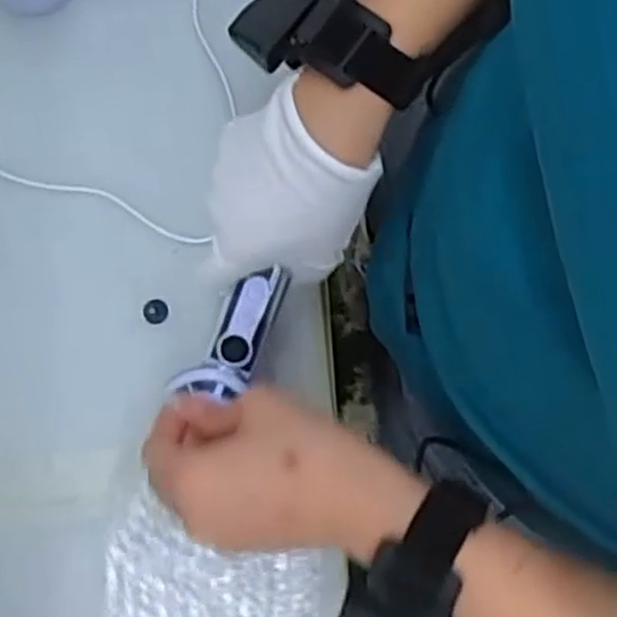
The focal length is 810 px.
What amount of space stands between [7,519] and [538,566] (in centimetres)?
30.9

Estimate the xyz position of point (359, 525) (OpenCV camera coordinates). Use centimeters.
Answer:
(2.0, 8.8, 34.7)

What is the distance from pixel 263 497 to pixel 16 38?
35.0 centimetres

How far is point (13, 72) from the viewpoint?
513 mm

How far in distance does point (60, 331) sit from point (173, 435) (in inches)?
5.61

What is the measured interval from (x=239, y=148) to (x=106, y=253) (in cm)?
13.7

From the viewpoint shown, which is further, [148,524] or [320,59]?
[148,524]

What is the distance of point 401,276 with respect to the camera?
0.39 m

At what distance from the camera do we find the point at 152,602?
47.1 centimetres

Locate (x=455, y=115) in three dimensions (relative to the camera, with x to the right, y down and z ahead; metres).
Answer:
(0.063, -0.084, 0.349)

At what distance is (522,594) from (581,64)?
202mm

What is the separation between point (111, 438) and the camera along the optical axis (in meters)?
0.50

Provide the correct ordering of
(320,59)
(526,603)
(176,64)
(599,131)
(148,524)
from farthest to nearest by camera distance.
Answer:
(176,64)
(148,524)
(320,59)
(526,603)
(599,131)

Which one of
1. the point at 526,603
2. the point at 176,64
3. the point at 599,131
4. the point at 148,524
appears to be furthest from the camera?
the point at 176,64

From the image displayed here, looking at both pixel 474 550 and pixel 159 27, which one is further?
pixel 159 27

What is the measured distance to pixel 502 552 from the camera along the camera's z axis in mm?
325

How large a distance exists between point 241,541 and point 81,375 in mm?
185

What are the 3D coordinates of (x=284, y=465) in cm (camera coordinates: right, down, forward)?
(-1.1, 6.5, 35.3)

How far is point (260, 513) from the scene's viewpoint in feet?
1.19

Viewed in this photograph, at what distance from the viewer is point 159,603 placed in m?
0.47

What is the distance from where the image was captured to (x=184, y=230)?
0.51 meters

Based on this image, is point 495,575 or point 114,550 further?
point 114,550

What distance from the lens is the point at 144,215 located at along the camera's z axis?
1.652 ft
